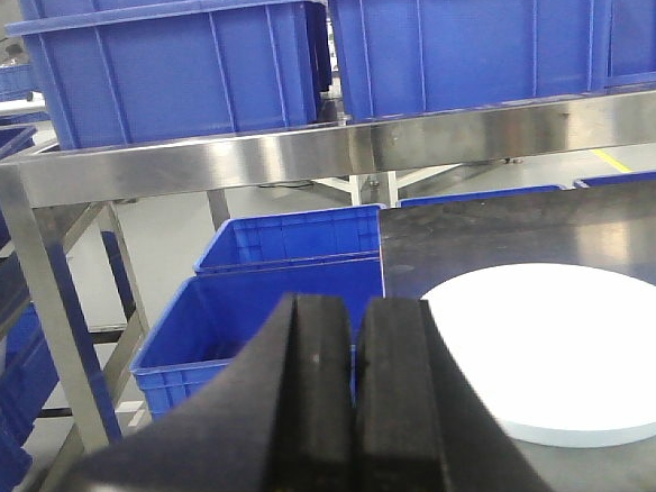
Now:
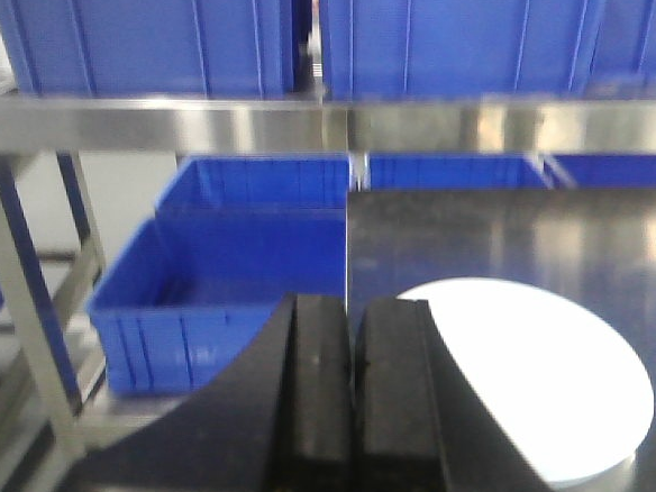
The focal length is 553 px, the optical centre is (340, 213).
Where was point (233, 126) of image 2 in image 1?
[262, 155]
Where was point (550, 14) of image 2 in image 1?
[560, 16]
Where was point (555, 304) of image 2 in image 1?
[603, 278]
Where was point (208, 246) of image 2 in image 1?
[248, 300]
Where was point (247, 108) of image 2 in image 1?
[274, 135]
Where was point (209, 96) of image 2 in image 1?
[237, 130]
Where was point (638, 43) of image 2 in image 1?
[655, 41]
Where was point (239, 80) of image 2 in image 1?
[264, 114]
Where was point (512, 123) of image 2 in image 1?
[537, 121]
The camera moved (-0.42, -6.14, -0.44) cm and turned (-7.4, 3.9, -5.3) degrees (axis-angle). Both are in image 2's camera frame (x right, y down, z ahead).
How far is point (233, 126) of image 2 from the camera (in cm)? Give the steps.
Same point in image 1: (262, 155)
Lens distortion: small
Corrected for the turn = (262, 155) rotated by (7.4, -3.9, 5.3) degrees = (230, 71)
Shift in y = 71 - 126 = -55 px
Pixels from centre = 71 - 213 = -142 px
Depth = (focal length · move down - pixels from centre · move ahead) / shift = (553 · (-6.14) - (-142) · (-0.44)) / (-55) = (-3395.42 - 62.48) / (-55) = -3457.9 / (-55) = 62.9 cm
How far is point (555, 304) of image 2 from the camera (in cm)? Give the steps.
Same point in image 1: (603, 278)
Lens distortion: small
Corrected for the turn = (603, 278) rotated by (7.4, -3.9, 5.3) degrees = (553, 227)
Shift in y = 227 - 304 = -77 px
Pixels from centre = 227 - 213 = 14 px
Depth = (focal length · move down - pixels from centre · move ahead) / shift = (553 · (-6.14) - 14 · (-0.44)) / (-77) = (-3395.42 - (-6.16)) / (-77) = -3389.26 / (-77) = 44.0 cm
